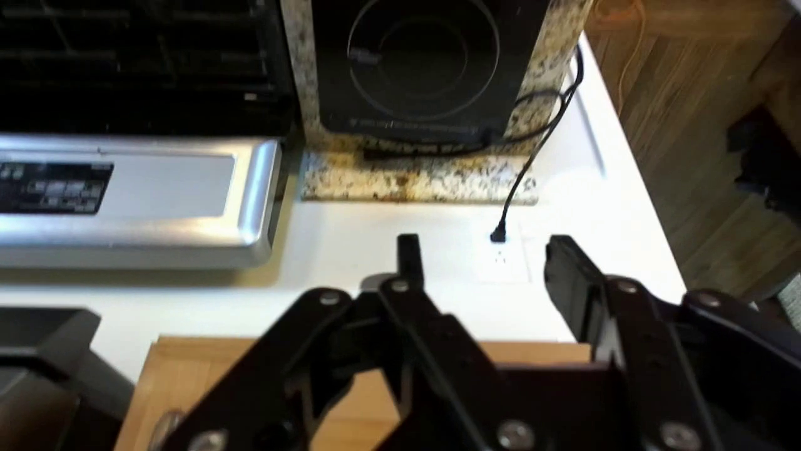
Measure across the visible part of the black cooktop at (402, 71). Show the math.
Actual size ≈ 29.0 cm
Endpoints: (318, 71), (524, 71)
Size in pixels = 524 − 318 = 206 px
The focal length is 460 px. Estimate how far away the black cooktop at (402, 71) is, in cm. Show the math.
Depth = focal length × actual size ÷ size in pixels = 460 × 29.0 ÷ 206 = 64.8 cm
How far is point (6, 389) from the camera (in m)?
0.21
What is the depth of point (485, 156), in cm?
85.6
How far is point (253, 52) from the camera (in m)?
0.68
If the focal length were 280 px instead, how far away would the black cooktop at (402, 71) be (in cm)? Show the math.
Depth = focal length × actual size ÷ size in pixels = 280 × 29.0 ÷ 206 = 39.4 cm
